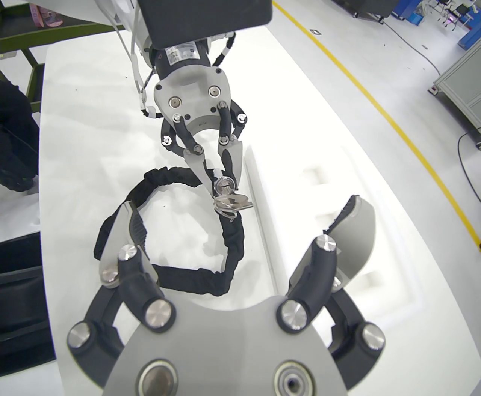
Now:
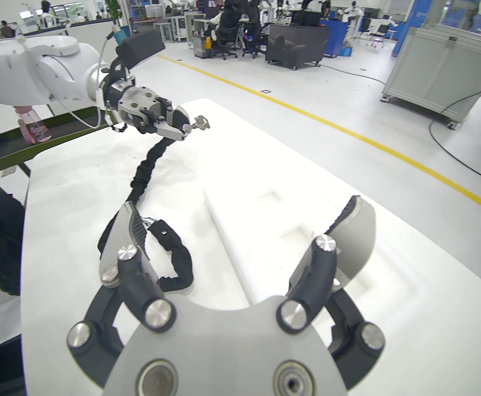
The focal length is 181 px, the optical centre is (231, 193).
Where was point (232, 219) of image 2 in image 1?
[274, 188]
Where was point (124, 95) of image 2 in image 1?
moved
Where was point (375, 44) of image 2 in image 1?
[447, 23]
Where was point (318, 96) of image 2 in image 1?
[369, 59]
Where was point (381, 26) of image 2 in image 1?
[461, 5]
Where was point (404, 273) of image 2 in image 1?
[407, 282]
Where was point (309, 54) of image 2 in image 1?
[376, 6]
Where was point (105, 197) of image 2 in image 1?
[136, 120]
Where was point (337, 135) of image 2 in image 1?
[371, 112]
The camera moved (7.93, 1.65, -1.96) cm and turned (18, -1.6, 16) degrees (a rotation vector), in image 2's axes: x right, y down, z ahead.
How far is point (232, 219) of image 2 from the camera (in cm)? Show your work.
In image 1: (274, 188)
Lens distortion: small
Without the rotation = (274, 188) rotated by (-18, 1.6, -16) degrees = (286, 233)
Disparity in x = 286 - 232 = 54 px
Pixels from centre = 286 - 231 = 55 px
Depth = (focal length * move right - pixels from centre * move ahead) / disparity = (181 * 7.93 - 55 * (-1.96)) / 54 = (1435.33 - (-107.8)) / 54 = 1543.13 / 54 = 28.6 cm
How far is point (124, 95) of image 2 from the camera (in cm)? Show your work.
In image 1: it moved, so can't triangulate
Estimated depth: about 30.3 cm
